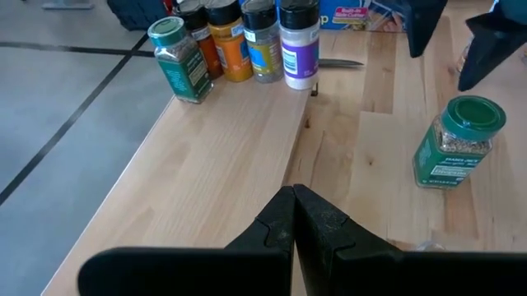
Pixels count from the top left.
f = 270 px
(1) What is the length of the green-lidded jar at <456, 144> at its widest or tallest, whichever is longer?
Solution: That's around 10.6 centimeters.
